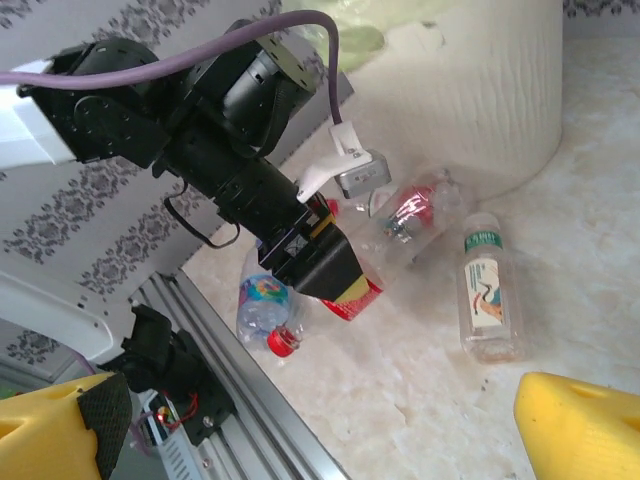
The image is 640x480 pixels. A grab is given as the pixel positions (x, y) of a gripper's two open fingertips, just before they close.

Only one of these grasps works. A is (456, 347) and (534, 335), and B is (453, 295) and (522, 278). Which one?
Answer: B

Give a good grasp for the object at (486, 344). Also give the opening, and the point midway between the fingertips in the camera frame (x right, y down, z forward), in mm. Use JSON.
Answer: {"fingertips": [[448, 283], [525, 271]], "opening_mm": 79, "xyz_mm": [177, 36, 419]}

